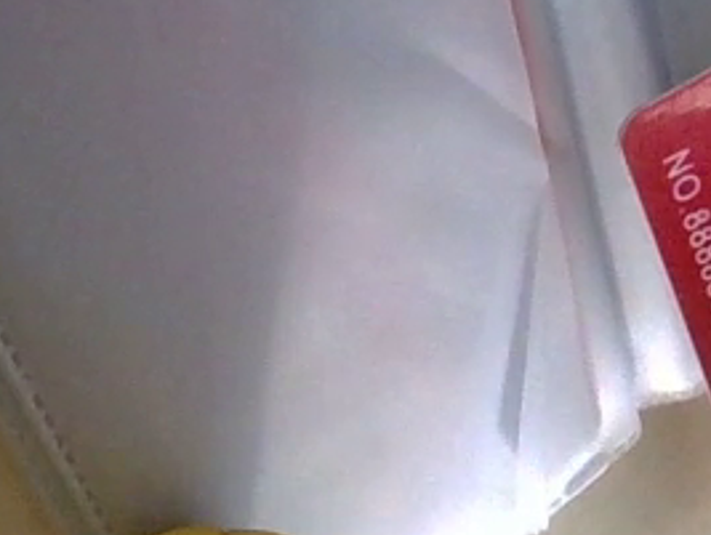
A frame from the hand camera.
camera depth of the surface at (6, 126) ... 7.7 centimeters
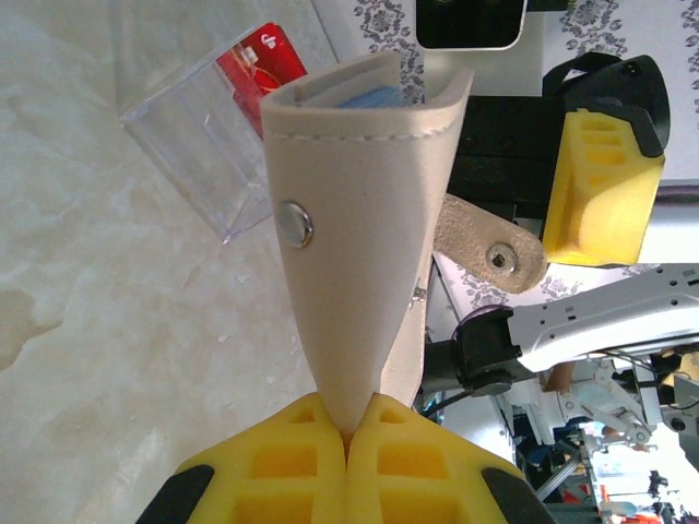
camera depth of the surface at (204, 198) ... 30.5 centimeters
